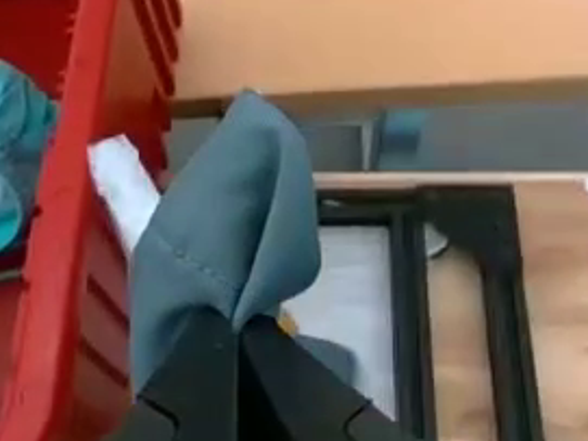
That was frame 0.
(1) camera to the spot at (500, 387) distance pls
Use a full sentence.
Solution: Looking through the camera, the spot at (500, 387) is about 43.3 cm away.
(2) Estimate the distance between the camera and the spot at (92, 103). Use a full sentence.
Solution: The depth of the spot at (92, 103) is 27.5 cm.
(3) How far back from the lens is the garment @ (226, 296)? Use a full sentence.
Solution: The garment @ (226, 296) has a depth from the camera of 10.7 cm.
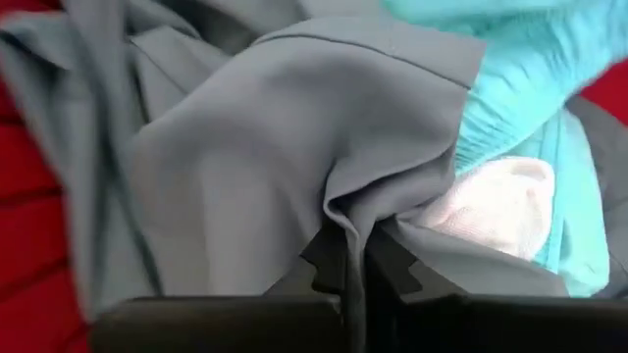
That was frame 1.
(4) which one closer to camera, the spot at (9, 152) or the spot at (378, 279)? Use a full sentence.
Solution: Of the spot at (9, 152) and the spot at (378, 279), the lower depth value goes to the spot at (378, 279).
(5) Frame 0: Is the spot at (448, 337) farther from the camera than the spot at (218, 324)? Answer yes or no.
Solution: yes
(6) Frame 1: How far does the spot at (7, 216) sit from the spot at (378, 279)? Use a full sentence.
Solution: Going straight from the spot at (378, 279) to the spot at (7, 216) covers 13.3 cm.
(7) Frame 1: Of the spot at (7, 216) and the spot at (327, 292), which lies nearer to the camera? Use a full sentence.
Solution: Comparing the spot at (7, 216) and the spot at (327, 292), the smaller distance from the camera belongs to the spot at (327, 292).
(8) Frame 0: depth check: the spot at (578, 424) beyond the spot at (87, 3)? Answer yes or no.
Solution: yes
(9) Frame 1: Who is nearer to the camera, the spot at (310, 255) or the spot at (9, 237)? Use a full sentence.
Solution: Between the spot at (310, 255) and the spot at (9, 237), the lens is nearest to the spot at (310, 255).
